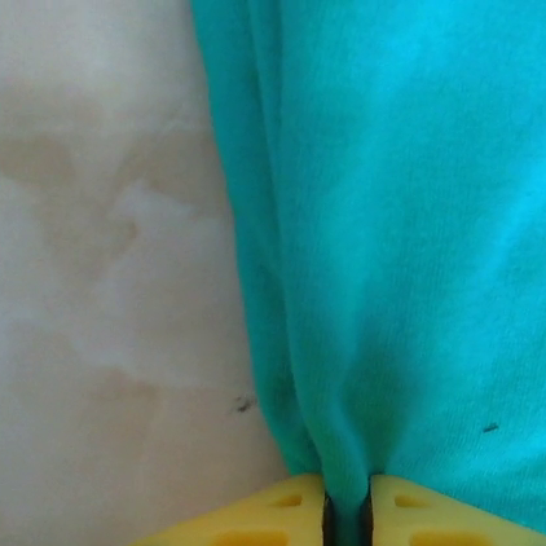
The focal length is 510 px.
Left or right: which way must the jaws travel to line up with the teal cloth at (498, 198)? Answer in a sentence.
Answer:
To line up with the teal cloth at (498, 198), the gripper must shift right.
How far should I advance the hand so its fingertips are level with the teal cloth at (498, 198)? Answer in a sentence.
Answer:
Measured along the approach axis, the fingertips are short of the teal cloth at (498, 198) by 17 millimetres.
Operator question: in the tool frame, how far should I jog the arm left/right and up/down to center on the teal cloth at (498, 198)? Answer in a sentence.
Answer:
In the gripper's own frame, pointing the fingers straight at the teal cloth at (498, 198) calls for a shift of 25 millimetres to the right and 52 millimetres up.
